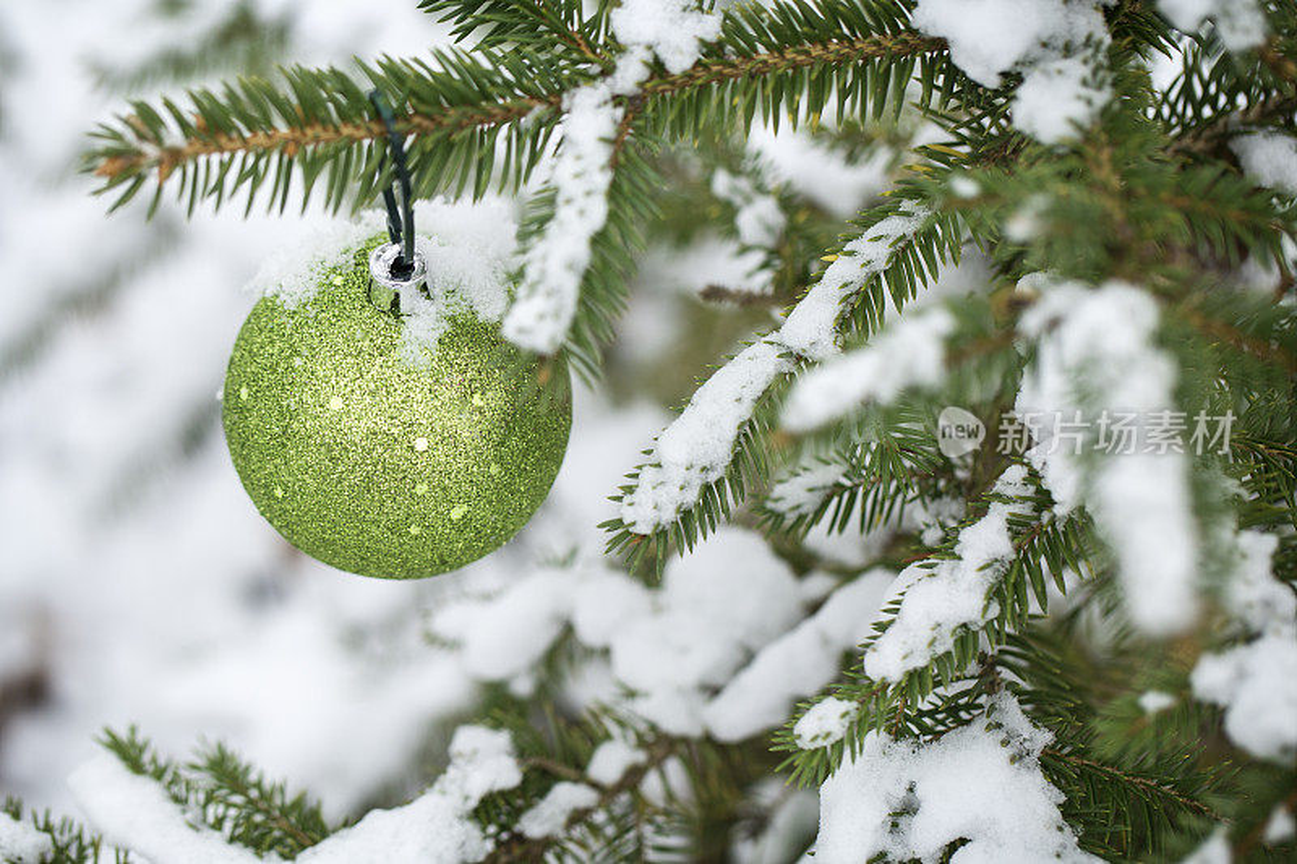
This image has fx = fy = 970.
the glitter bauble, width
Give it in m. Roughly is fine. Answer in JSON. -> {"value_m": 0.06}
